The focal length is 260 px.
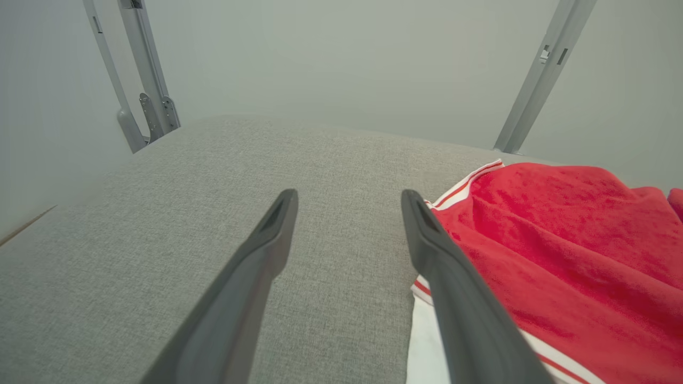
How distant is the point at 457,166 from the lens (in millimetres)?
342

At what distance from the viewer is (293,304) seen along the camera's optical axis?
0.180 metres

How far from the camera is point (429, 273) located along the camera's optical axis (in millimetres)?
78

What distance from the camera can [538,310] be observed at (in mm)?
168

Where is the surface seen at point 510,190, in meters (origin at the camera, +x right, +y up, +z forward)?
(0.179, -0.008, 0.271)

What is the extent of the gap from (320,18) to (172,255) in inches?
23.62

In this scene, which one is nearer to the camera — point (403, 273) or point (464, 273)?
point (464, 273)

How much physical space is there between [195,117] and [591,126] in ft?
3.624

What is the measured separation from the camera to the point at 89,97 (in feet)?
1.876

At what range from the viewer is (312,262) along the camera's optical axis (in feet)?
0.678

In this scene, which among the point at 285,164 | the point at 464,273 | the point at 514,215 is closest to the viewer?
the point at 464,273

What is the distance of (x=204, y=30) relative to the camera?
2.169 feet

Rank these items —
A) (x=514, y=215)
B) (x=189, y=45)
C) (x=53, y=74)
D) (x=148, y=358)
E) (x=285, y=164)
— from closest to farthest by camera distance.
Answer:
(x=148, y=358)
(x=514, y=215)
(x=285, y=164)
(x=53, y=74)
(x=189, y=45)

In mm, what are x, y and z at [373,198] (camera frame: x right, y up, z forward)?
(35, -16, 272)

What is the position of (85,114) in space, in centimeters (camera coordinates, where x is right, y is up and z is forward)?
(-57.6, 15.3, 56.9)

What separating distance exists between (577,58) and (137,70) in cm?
112.5

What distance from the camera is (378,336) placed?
0.552 ft

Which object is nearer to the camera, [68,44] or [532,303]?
[532,303]

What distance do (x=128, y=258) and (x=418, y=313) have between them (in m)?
0.223

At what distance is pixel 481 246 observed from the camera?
195mm

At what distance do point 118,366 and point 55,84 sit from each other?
2.095 ft

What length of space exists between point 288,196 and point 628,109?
0.890m

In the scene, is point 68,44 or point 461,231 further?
point 68,44
